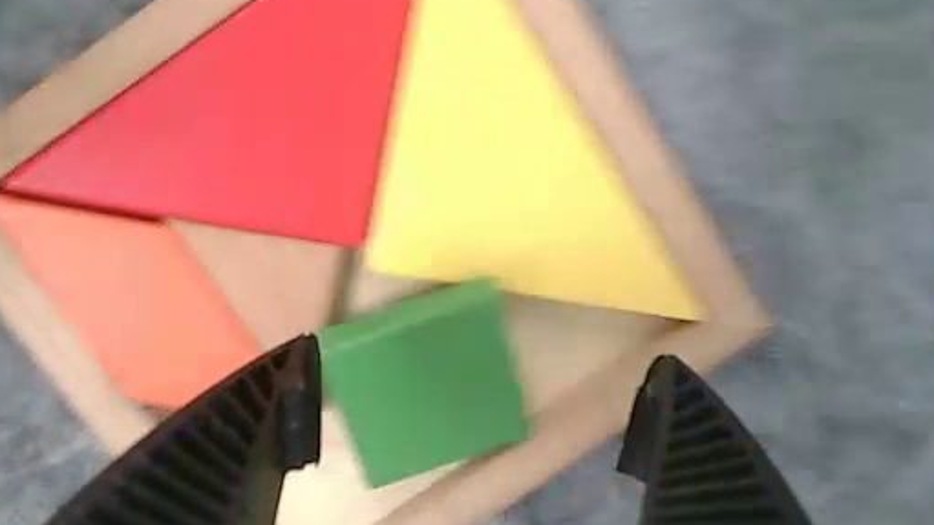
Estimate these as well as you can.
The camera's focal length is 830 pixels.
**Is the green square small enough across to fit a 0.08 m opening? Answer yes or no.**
yes

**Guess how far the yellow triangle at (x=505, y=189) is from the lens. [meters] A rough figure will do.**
0.16

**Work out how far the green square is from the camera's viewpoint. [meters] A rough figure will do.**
0.16

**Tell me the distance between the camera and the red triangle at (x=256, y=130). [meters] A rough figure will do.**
0.16

